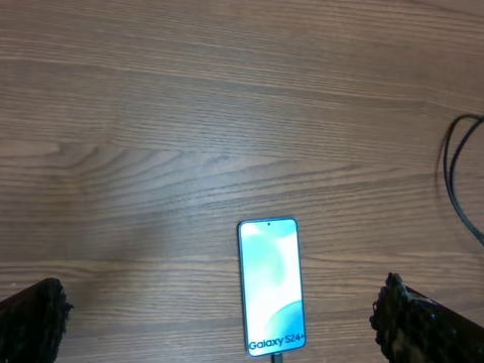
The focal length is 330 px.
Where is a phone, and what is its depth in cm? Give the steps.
Pixel: (268, 236)
Endpoints: (242, 289), (301, 284)
Apparent size = √((301 - 242)² + (289 - 284)²) = 59 px
True size ≈ 7.4 cm
Depth = focal length × true size / apparent size = 330 × 7.4 / 59 = 41.4 cm
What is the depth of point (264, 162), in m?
0.410
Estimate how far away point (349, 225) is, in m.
0.436
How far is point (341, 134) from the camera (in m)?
0.444
